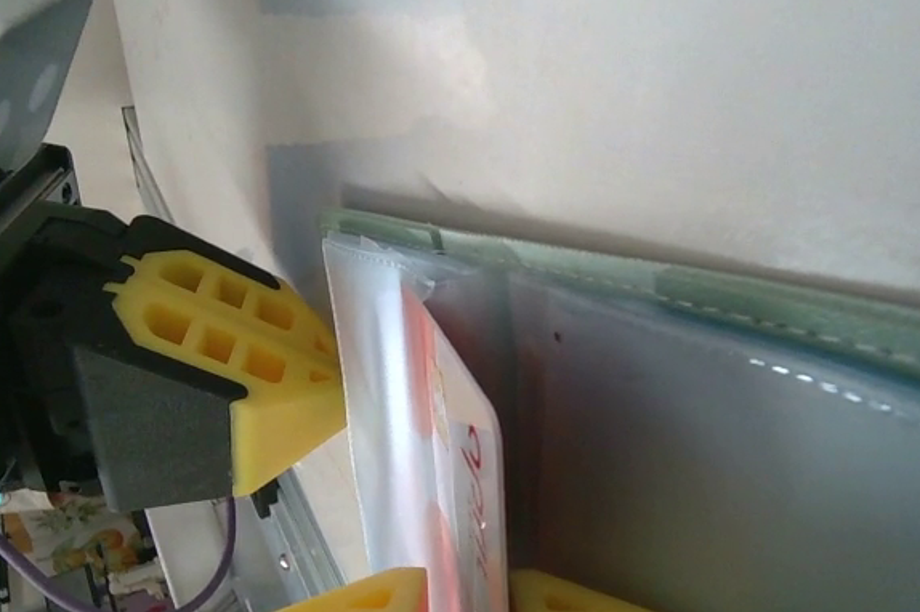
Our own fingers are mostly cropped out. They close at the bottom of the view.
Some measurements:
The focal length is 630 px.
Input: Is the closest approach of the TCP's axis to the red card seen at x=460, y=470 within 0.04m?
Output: Yes
